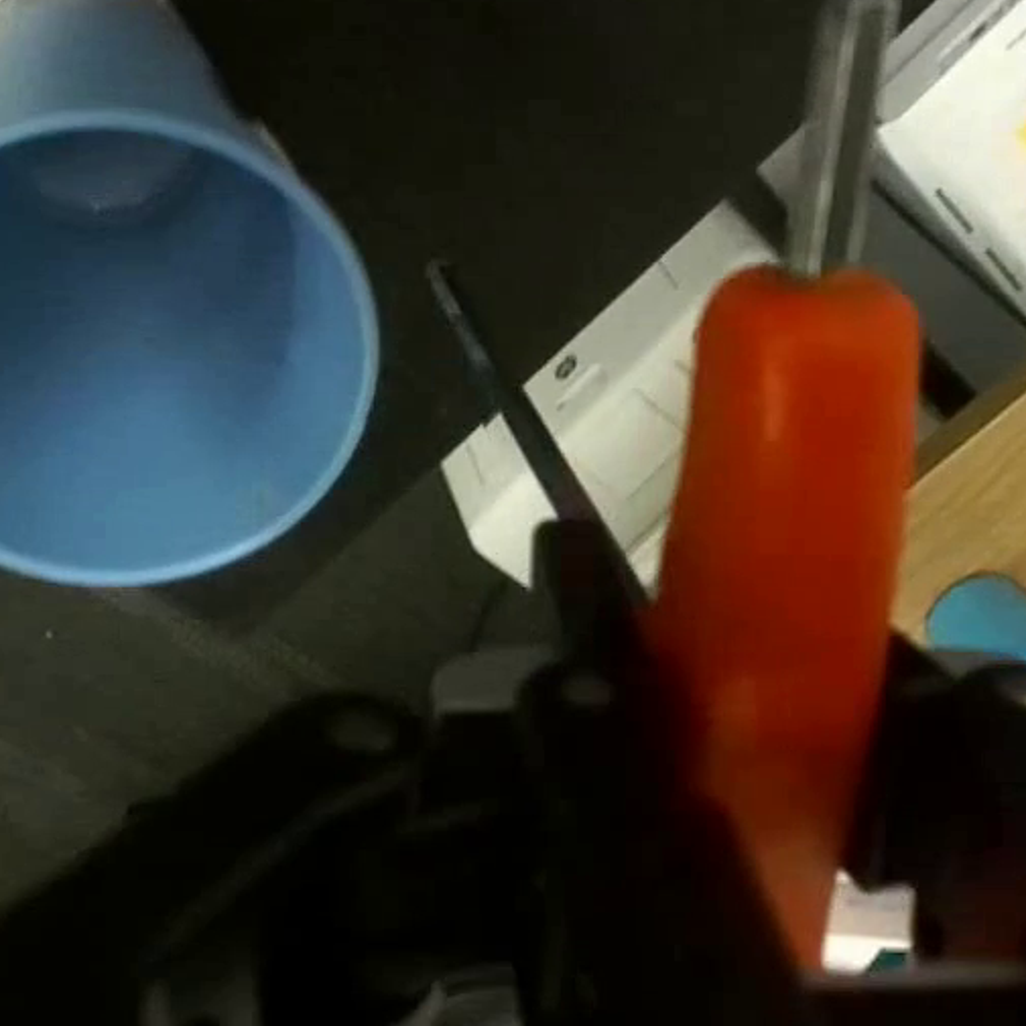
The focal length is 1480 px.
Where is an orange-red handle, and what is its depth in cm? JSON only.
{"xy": [785, 472], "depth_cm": 13.3}
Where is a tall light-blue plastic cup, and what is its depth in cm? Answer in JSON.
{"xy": [104, 348], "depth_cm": 33.1}
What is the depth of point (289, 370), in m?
0.308
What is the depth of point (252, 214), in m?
0.334
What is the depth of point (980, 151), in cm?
105.1
